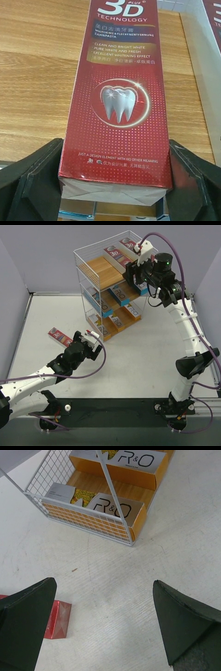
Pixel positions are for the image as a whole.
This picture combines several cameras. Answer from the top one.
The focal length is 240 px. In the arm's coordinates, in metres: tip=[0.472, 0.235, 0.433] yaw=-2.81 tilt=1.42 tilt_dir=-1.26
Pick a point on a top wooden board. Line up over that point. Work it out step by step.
Top wooden board: pixel (2, 70)
Going straight down, the gripper lands at: (109, 140)
Error right in the picture ≈ -0.084 m
Error up in the picture ≈ 0.063 m
Picture right, in the arm's axes = (cos(yaw), sin(yaw)) = (cos(-2.81), sin(-2.81)) = (-0.946, -0.326)
Picture up, in the arm's axes = (-sin(yaw), cos(yaw)) = (0.326, -0.946)
Move = error right · picture right + error up · picture up = -0.084 · (-0.946, -0.326) + 0.063 · (0.326, -0.946) = (0.100, -0.032) m
Target = tip + move = (0.472, 0.235) + (0.100, -0.032) = (0.572, 0.203) m
Length of the move = √(0.100² + (-0.032)²) = 0.105 m
Lined up to begin with (within 0.02 m)? 0.105 ≥ 0.02, so no
